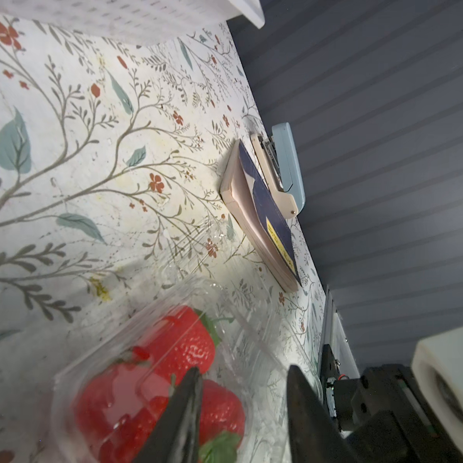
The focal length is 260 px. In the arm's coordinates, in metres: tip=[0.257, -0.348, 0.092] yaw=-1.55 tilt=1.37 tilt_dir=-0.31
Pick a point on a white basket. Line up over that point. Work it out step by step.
White basket: pixel (135, 21)
Spot straight below the gripper: (169, 390)
Offset right in the image ≈ -0.088 m
Offset up in the image ≈ 0.204 m
Image right, in the arm's axes = (cos(yaw), sin(yaw)) = (cos(-1.55), sin(-1.55)) = (0.021, -1.000)
Image up, in the arm's axes = (-sin(yaw), cos(yaw)) = (1.000, 0.021)
Move = offset right × image right + offset up × image up = -0.088 × (0.021, -1.000) + 0.204 × (1.000, 0.021) = (0.202, 0.092) m
Target = tip + move = (0.257, -0.348) + (0.202, 0.092) = (0.459, -0.256) m
Length of the move = √(0.202² + 0.092²) = 0.222 m
Lined up before the move (within 0.02 m)? 0.222 ≥ 0.02, so no
